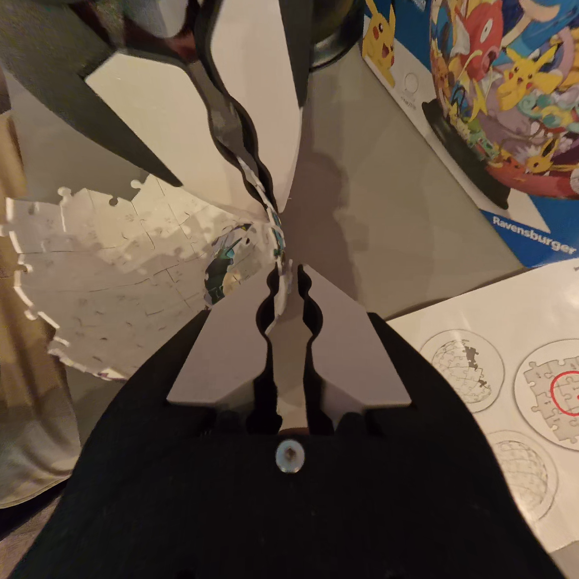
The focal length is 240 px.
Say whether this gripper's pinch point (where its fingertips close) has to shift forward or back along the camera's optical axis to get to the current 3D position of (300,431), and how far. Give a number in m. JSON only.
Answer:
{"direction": "forward", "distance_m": 0.024}

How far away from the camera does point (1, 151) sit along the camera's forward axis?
287 millimetres

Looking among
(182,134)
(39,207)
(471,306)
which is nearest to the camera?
(182,134)

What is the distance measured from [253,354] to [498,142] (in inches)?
6.14

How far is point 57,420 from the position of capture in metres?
0.259

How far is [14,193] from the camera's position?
27.7cm

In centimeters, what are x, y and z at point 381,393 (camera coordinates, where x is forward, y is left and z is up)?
(6.6, -2.5, -2.8)

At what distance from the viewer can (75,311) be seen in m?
0.134

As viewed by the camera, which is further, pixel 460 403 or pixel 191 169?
pixel 191 169

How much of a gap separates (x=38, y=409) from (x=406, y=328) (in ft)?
1.207

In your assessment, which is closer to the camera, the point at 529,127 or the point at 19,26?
the point at 19,26

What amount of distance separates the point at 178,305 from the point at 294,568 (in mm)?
168

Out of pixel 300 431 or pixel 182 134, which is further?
pixel 300 431

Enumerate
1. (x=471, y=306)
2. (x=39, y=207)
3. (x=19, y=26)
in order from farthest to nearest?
(x=471, y=306) → (x=39, y=207) → (x=19, y=26)

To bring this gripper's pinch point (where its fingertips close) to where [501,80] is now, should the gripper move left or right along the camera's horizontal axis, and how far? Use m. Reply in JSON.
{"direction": "right", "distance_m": 0.091}

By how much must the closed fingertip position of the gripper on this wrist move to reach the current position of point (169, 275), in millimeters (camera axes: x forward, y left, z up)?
(33, 92, -4)

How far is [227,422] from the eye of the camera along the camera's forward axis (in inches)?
2.30

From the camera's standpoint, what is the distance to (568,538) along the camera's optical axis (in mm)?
137

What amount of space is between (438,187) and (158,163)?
17.1 centimetres

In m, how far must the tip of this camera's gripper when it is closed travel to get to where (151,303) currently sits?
0.102

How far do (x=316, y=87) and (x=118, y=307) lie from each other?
0.217 metres

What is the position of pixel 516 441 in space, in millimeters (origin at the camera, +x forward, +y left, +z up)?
(146, -136, -91)

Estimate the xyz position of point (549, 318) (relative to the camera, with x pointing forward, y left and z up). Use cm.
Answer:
(14.6, -15.6, -1.8)

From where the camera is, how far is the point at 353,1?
0.175 m

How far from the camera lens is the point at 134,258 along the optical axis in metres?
0.172

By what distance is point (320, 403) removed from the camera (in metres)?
0.073

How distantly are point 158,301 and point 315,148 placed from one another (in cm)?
16.4
